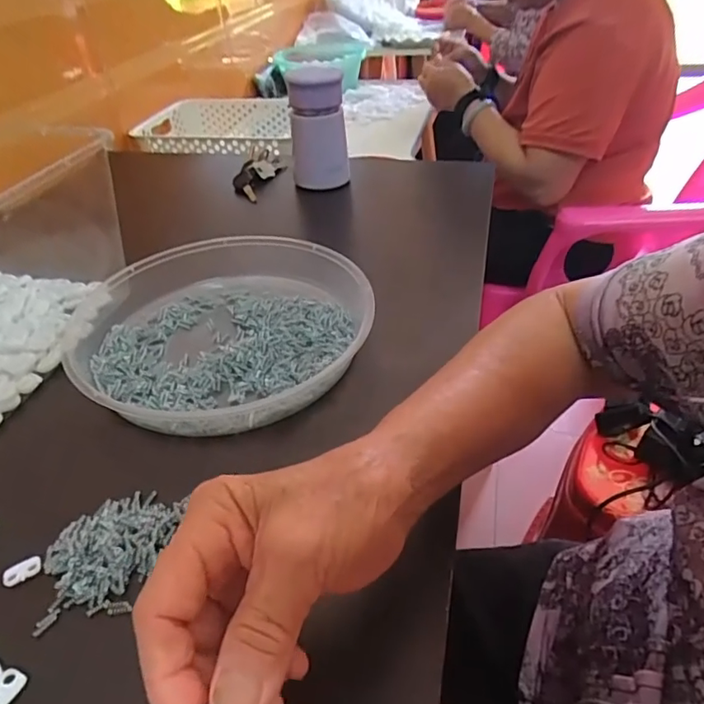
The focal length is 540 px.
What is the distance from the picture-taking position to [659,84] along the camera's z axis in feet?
2.800

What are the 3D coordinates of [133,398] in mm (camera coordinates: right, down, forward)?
(-161, 34, 398)

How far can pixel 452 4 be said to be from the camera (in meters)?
2.076

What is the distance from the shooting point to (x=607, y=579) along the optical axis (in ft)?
1.216

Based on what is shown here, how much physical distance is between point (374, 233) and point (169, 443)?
51.8cm

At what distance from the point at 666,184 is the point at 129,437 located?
130.4 cm

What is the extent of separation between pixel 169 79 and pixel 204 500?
4.901 ft

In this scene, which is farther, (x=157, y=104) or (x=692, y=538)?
(x=157, y=104)

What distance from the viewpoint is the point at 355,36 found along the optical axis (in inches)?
72.60

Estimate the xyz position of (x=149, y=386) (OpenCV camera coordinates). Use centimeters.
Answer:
(-15.4, 2.6, 40.9)

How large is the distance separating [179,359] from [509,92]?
1.009m

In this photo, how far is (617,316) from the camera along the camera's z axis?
29.4 centimetres

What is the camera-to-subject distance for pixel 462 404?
0.262 m

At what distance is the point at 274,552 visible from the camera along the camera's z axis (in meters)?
0.186

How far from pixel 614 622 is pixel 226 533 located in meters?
0.266

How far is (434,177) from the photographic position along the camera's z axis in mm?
720

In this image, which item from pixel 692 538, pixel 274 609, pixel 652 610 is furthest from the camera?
pixel 652 610

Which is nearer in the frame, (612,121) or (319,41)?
(612,121)

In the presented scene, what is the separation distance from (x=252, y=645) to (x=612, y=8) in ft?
3.076

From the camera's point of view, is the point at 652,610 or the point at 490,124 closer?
the point at 652,610

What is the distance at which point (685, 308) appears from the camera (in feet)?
0.839

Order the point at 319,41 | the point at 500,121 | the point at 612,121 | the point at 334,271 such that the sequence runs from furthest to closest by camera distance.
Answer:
the point at 319,41
the point at 500,121
the point at 612,121
the point at 334,271

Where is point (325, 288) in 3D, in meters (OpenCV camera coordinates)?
(-0.025, -0.059, 0.500)
